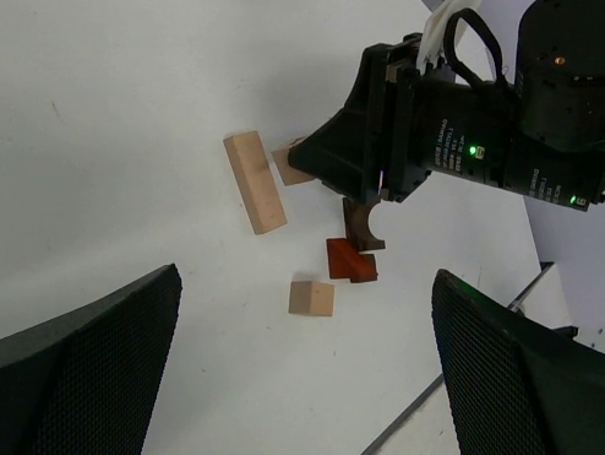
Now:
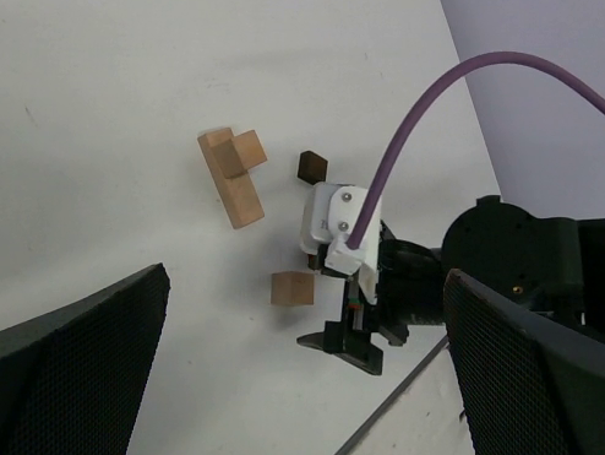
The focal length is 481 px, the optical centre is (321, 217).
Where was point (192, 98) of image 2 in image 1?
[220, 99]
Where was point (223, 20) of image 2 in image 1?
[255, 20]
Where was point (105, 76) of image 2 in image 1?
[134, 73]
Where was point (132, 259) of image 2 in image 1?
[151, 261]
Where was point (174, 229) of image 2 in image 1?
[194, 232]
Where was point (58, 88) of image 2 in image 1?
[86, 84]
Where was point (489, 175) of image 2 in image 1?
hidden
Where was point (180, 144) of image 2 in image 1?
[205, 145]
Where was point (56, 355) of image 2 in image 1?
on the gripper
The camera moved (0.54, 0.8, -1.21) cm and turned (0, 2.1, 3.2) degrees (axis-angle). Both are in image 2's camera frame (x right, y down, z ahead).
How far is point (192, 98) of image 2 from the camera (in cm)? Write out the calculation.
In image 1: (220, 99)
Lens distortion: small
Without the rotation = (220, 99) rotated by (0, -2.1, -3.2) degrees = (195, 104)
Parallax in y = 104 - 98 = 6 px, too small to triangulate
Depth ≈ 43.7 cm
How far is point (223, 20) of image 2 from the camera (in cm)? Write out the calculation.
In image 1: (255, 20)
Lens distortion: small
Without the rotation = (255, 20) rotated by (0, -2.1, -3.2) degrees = (226, 23)
Parallax in x = 226 - 223 = 3 px, too small to triangulate
Depth ≈ 47.8 cm
